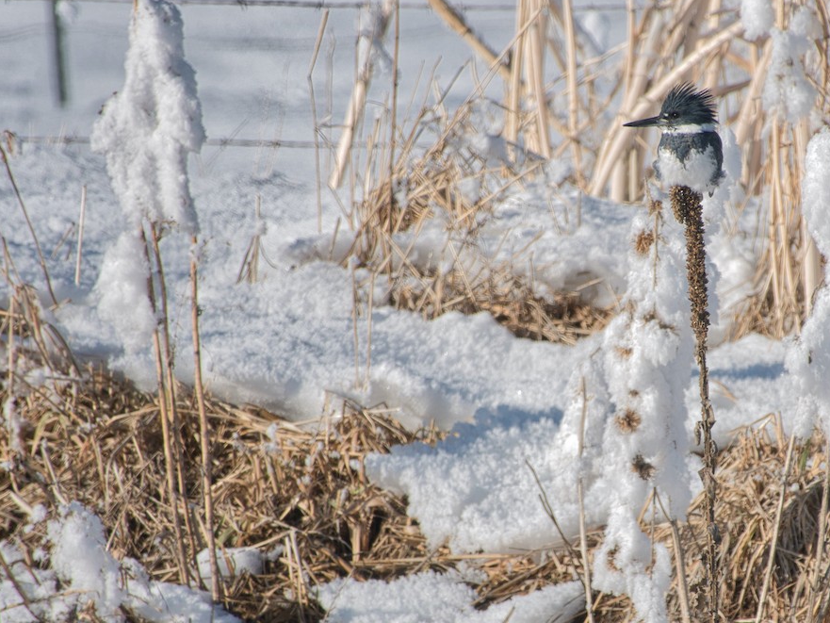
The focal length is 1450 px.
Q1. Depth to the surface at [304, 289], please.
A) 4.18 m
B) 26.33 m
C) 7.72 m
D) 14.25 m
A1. A) 4.18 m

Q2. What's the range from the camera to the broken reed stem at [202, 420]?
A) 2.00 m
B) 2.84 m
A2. B) 2.84 m

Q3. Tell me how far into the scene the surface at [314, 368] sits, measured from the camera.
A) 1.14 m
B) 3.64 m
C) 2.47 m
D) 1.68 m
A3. B) 3.64 m

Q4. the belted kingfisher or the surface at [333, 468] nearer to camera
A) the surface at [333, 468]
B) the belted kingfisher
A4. B) the belted kingfisher

